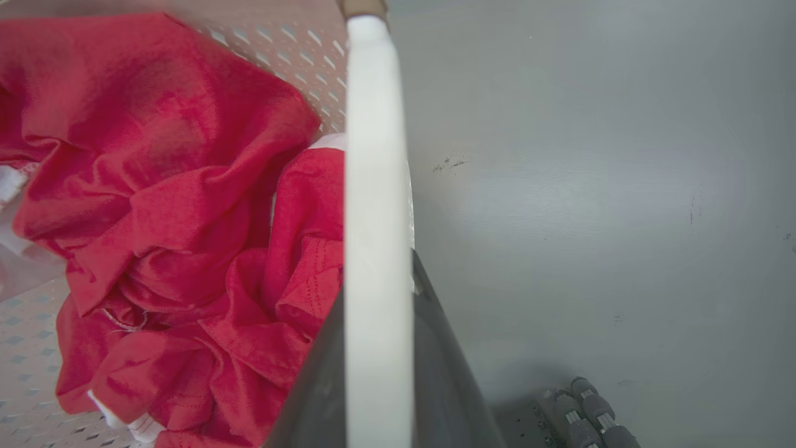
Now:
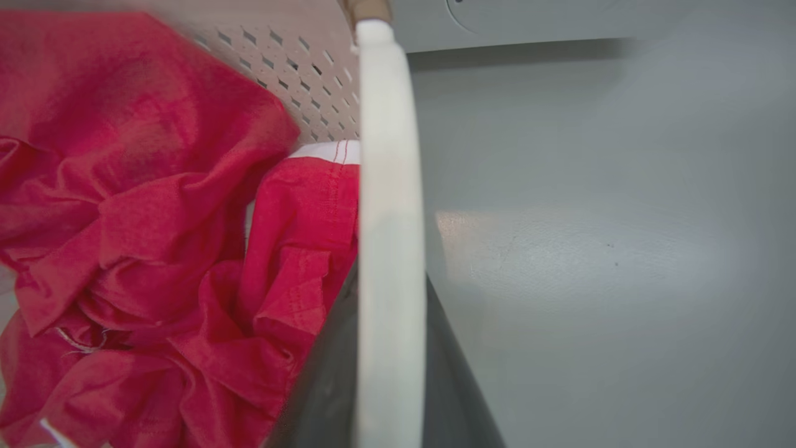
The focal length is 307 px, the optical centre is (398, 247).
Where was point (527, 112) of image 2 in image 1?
out of view
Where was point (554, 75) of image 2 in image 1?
out of view
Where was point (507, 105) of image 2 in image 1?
out of view
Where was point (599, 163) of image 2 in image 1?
out of view
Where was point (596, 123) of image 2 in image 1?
out of view
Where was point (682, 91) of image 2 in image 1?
out of view
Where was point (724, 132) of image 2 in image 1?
out of view
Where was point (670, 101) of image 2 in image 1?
out of view
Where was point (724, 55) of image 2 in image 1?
out of view
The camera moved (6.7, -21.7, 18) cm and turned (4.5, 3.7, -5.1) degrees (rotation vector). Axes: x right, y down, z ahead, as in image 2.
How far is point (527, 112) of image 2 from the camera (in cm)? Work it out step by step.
Same point in image 1: out of view, so can't triangulate
Estimated depth ~ 20.6 cm
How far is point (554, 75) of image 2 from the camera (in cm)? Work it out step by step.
Same point in image 1: out of view, so can't triangulate
Estimated depth ~ 20.3 cm
